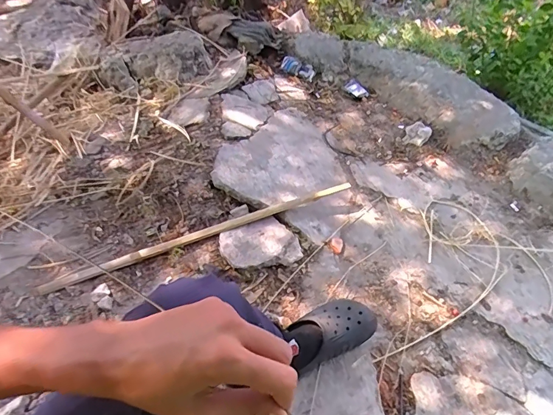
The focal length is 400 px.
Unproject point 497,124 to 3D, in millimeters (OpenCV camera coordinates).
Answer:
(852, -319, 1515)

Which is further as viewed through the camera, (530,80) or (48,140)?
(530,80)

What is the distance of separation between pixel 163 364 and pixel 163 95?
155.9cm

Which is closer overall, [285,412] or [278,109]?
[285,412]

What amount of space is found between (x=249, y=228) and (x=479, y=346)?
685 mm

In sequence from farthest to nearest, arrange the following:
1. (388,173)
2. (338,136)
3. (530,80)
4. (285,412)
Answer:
(530,80) → (338,136) → (388,173) → (285,412)

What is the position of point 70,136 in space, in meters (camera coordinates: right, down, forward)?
(-0.764, -0.264, 1.539)

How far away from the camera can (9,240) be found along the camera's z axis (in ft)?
4.190

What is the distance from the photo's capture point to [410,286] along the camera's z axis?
3.651ft

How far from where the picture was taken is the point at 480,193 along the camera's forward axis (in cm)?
138.4

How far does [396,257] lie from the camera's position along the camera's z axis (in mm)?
1179

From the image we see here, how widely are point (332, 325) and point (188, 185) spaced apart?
0.659 meters

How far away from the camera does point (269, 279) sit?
3.606ft

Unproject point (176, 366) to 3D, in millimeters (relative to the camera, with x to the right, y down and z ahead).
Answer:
(-66, 105, 270)

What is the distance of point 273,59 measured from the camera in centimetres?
186.6

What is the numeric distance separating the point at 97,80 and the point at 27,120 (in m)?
0.362

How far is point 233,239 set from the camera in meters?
1.161

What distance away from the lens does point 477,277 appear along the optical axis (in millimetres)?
1130

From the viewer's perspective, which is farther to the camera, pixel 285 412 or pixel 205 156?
pixel 205 156

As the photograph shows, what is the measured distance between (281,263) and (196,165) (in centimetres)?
45.8

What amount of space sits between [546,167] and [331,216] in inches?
31.07

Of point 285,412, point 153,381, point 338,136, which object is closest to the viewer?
point 153,381

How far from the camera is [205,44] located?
172.8 centimetres
